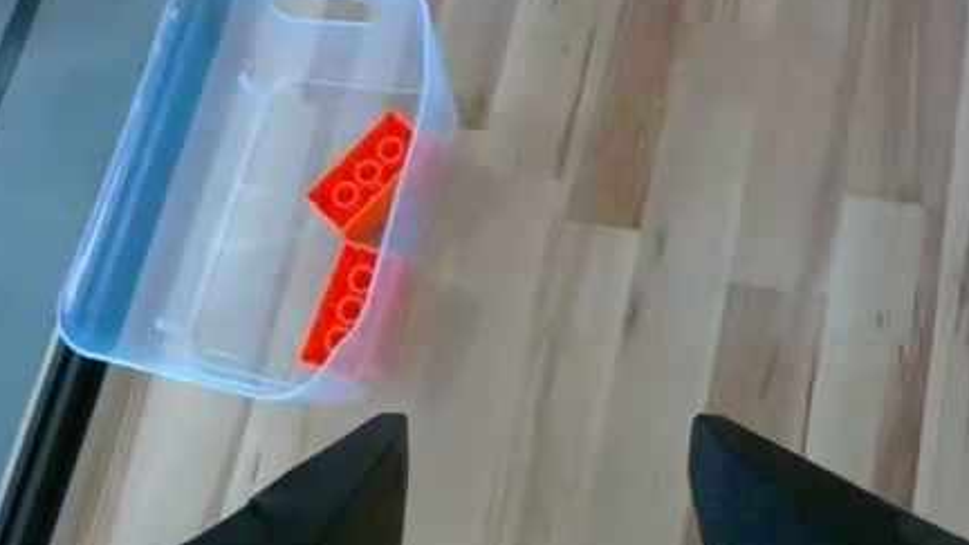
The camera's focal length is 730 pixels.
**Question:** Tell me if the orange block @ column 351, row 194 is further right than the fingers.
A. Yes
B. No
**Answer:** B.

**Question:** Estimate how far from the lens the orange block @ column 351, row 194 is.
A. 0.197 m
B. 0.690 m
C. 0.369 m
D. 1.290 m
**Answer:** C.

